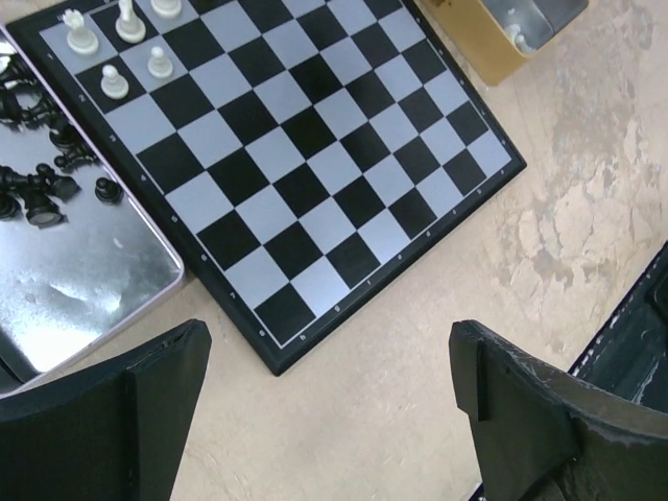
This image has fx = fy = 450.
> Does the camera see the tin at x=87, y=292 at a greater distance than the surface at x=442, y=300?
no
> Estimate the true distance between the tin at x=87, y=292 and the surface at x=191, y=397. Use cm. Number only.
19.6
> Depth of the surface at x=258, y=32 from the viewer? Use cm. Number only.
33.8
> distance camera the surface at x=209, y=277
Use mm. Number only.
301
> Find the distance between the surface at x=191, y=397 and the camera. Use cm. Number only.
13.3
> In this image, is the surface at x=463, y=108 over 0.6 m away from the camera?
no
